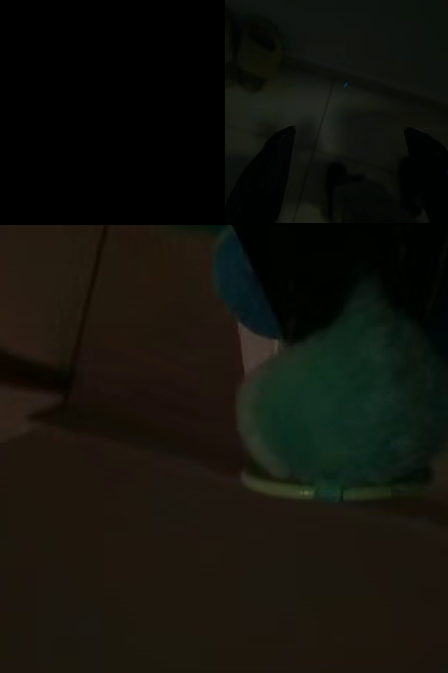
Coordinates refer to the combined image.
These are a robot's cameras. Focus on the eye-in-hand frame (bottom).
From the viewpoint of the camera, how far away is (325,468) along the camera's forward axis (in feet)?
0.301

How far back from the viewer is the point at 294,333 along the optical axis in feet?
0.287

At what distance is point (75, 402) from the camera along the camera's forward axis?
70.5cm

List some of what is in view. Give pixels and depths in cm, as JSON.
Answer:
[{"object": "teal plush keychain", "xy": [340, 411], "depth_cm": 8.6}]

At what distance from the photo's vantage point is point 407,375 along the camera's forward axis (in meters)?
0.082

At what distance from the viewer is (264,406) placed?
3.80 inches

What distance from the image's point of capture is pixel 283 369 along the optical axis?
92mm

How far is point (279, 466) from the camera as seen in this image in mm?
99
